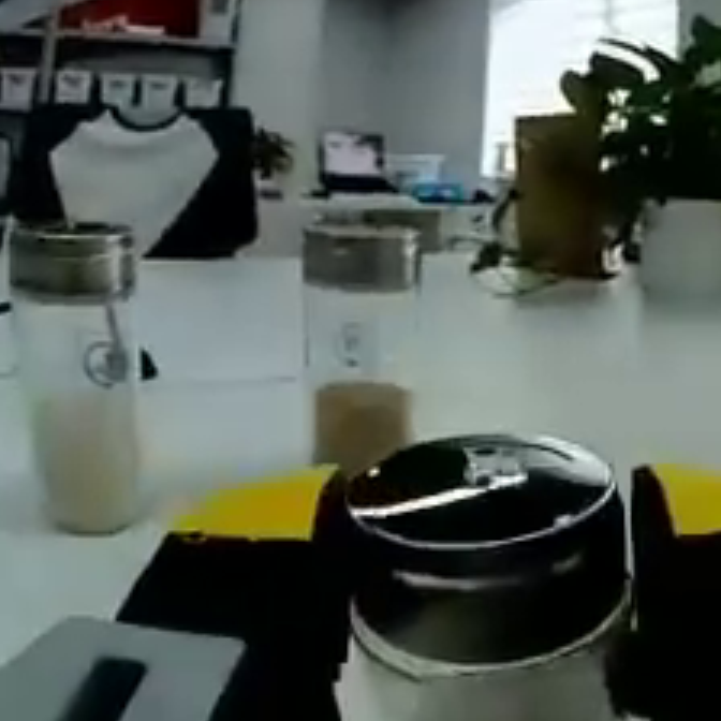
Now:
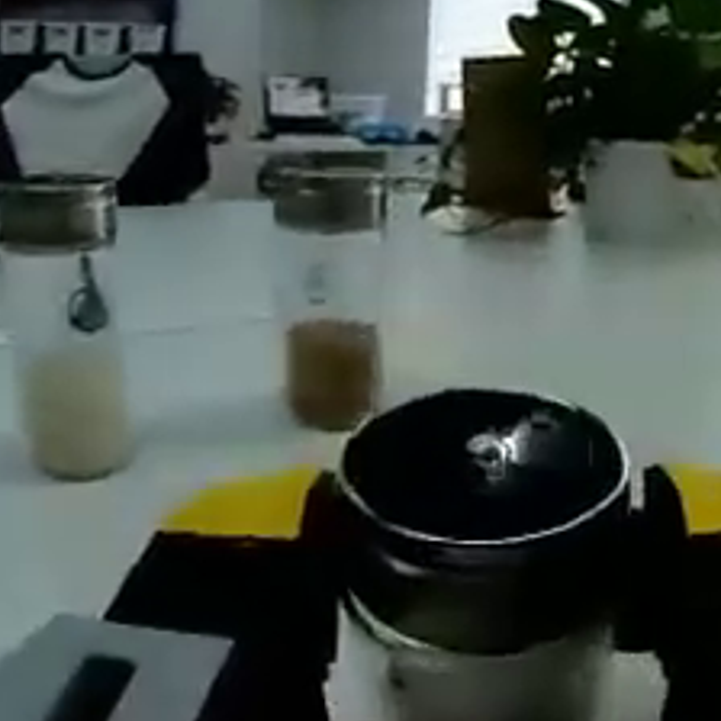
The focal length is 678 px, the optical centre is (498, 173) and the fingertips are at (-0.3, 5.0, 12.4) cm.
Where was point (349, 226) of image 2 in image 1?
[379, 286]
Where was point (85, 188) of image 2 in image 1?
[102, 237]
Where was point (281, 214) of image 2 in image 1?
[309, 271]
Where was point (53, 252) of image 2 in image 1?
[71, 301]
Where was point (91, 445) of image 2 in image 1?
[103, 499]
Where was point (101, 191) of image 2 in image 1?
[118, 241]
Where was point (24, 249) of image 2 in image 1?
[39, 296]
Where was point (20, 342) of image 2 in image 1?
[35, 390]
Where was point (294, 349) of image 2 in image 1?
[322, 410]
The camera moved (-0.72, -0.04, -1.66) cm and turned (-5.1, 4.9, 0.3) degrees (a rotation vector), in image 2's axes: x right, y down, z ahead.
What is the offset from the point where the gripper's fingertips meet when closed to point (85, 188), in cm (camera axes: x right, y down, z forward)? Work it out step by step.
Match in image 1: (102, 237)
Lens distortion: too large to triangulate
Depth by eye: about 22.3 cm
Right of the camera: about -15.7 cm
Down from the camera: about 0.5 cm
From the fingertips = (right, down, depth) - fingertips = (-15.7, 0.5, 22.3) - (-0.3, 5.0, 12.4) = (-15.4, -4.5, 9.9) cm
Is that point where the fingertips would close? no
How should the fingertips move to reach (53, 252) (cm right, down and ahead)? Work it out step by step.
Match in image 1: (71, 301)
Lens distortion: large, but it has little effect on this depth
Corrected for the turn = (71, 301) rotated by (5.1, -4.9, -0.3) degrees = (-8, 248)
Disparity in x = -8 - 53 = -61 px
Pixels from centre = -8 - 498 = -506 px
Depth = (focal length * move right - pixels from centre * move ahead) / disparity = (678 * (-0.72) - (-506) * (-1.66)) / (-61) = (-488.16 - 839.96) / (-61) = -1328.12 / (-61) = 21.8 cm
Right of the camera: about -17.1 cm
Down from the camera: about 3.0 cm
From the fingertips = (right, down, depth) - fingertips = (-17.1, 3.0, 21.8) - (-0.3, 5.0, 12.4) = (-16.8, -2.0, 9.4) cm
Is that point where the fingertips would close? no
